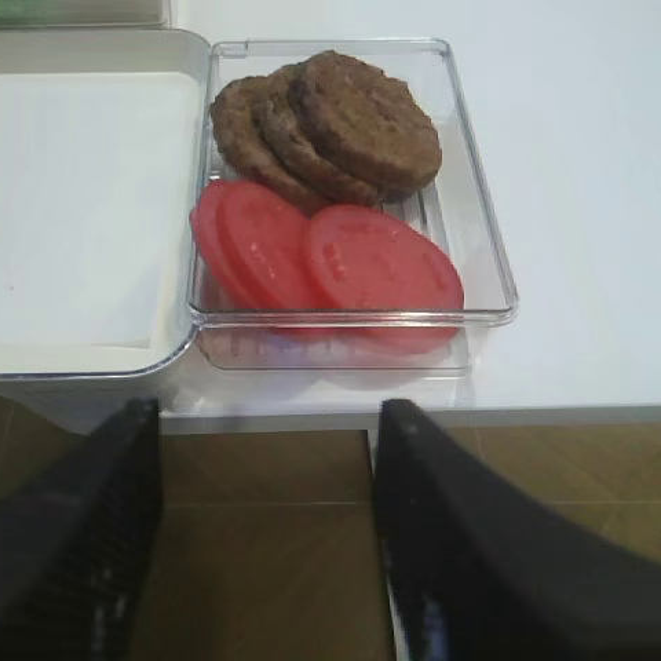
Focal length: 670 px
Input: To head to the round brown meat patty at (360,116), should the red slice at (204,216) move down or up in the image?
Output: Up.
Input: Left or right in the image: which way should the red slice at (204,216) be moved to line up with the gripper?
Output: Right.
Input: To bring the red slice at (204,216) to the round brown meat patty at (360,116), is the motion to the right or to the left in the image?
Output: Right.
